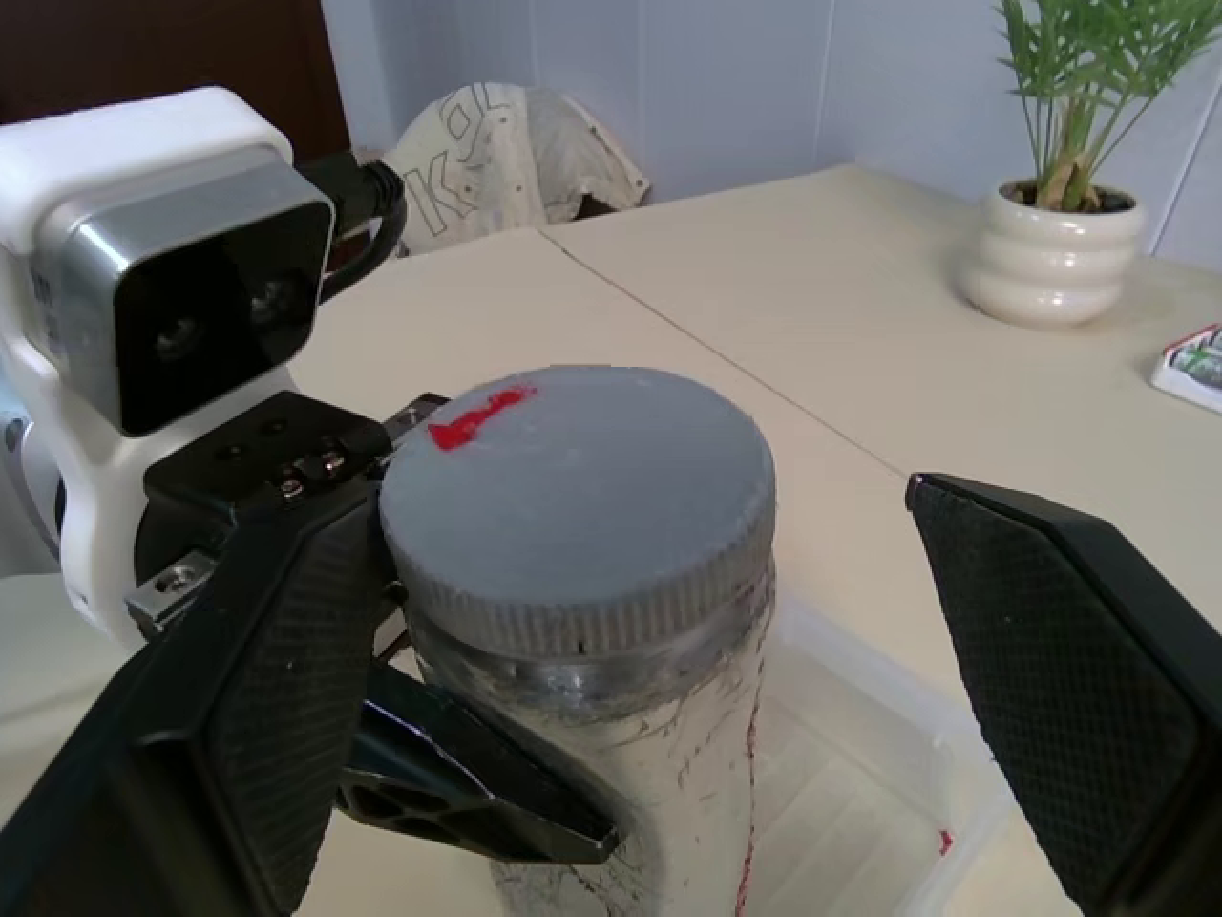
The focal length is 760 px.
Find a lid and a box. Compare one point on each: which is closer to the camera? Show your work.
Lid: at (571, 505), depth ~ 9.1 cm
Box: at (860, 774), depth ~ 24.5 cm
Depths: 9.1 < 24.5
Closer to the camera: lid
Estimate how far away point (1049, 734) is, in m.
0.073
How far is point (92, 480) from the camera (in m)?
0.134
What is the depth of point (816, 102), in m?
0.811
